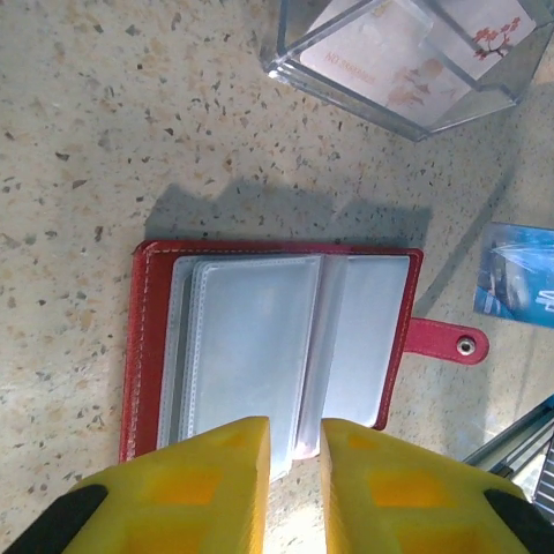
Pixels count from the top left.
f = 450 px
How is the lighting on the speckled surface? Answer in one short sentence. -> The surface is brightly lit, with noticeable shadows and a strong glare near the bottom.
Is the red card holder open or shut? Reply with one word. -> Open
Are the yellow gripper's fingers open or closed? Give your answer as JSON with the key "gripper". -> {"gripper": "open"}
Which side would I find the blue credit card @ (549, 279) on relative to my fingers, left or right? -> Right
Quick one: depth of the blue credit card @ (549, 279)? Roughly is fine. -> ~0.17 m
